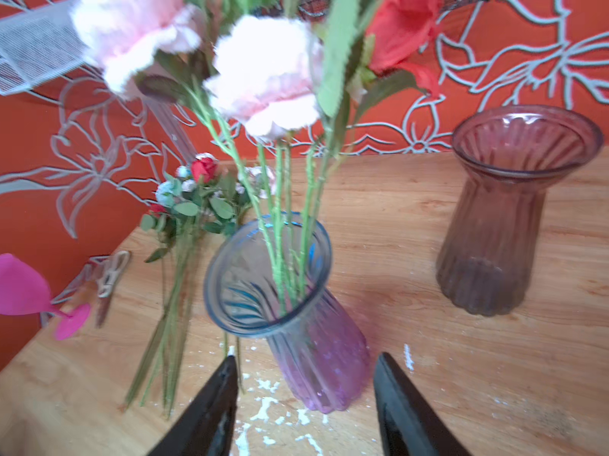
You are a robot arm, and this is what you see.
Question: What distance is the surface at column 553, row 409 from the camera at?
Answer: approx. 254 millimetres

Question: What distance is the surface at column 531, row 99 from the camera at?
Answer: approx. 458 millimetres

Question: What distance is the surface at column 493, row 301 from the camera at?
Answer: approx. 297 millimetres

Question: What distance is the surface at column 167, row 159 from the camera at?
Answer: approx. 856 millimetres

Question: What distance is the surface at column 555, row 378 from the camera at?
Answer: approx. 268 millimetres

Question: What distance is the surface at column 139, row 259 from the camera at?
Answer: approx. 634 millimetres

